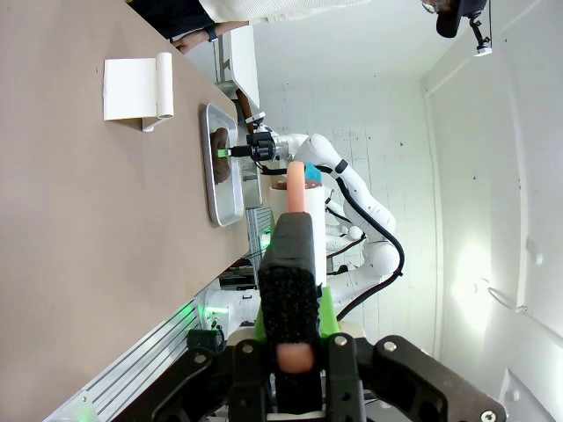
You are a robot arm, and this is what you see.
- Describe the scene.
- The view appears rotated sideways, showing a brown tabletop on the left and a white-walled room on the right. A white robot arm with a black gripper reaches to a metal tray holding something dark brown, and a white roll or pad lies nearby on the table. A person's arm is partly visible at the top, and the camera's own black gripper is at the bottom.
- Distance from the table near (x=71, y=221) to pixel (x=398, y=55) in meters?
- 3.54 m
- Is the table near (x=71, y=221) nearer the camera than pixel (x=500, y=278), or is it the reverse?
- The table near (x=71, y=221)
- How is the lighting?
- The room is brightly lit, with a glare spot on the white wall at the right.
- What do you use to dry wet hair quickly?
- A hair dryer
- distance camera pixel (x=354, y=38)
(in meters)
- 2.66 m
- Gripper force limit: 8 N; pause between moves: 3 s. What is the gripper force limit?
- 8 N
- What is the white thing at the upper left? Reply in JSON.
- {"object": "partly unrolled white sheet or roll"}
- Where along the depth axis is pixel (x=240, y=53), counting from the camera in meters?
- 1.40 m
